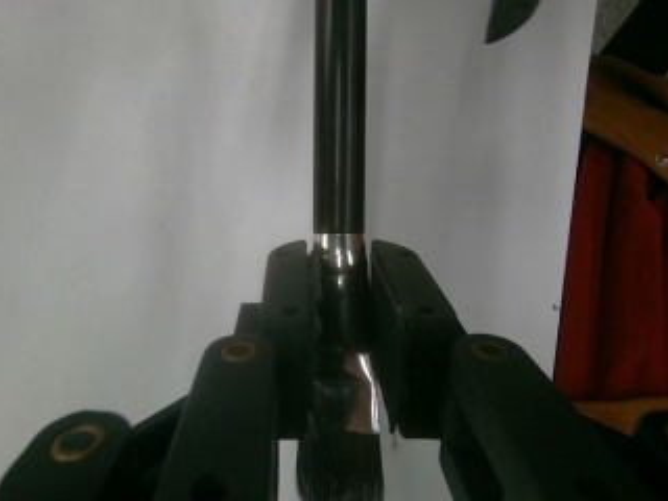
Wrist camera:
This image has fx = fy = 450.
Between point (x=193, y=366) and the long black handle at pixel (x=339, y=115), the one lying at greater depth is point (x=193, y=366).
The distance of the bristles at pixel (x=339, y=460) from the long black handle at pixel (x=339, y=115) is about 0.06 m.
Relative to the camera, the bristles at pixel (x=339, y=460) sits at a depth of 0.09 m.
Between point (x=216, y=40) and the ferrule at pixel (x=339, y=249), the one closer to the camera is the ferrule at pixel (x=339, y=249).
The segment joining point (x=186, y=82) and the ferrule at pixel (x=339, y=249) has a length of 0.14 m.
